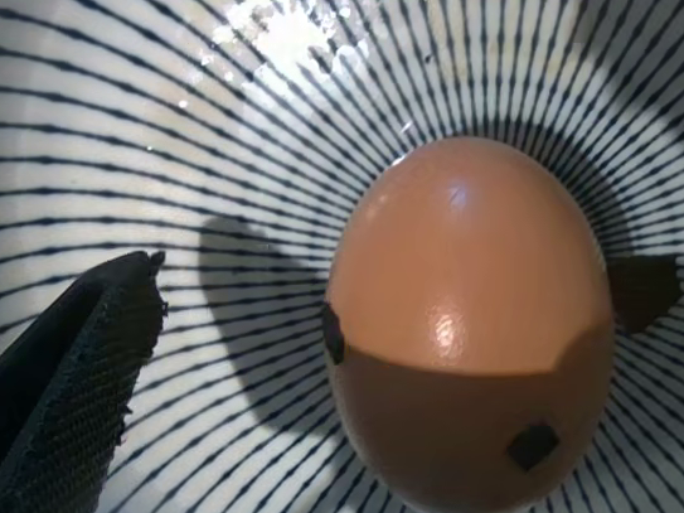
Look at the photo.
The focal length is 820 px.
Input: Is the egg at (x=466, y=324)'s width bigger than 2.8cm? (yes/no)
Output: Yes.
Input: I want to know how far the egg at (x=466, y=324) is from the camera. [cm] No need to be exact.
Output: About 11cm.
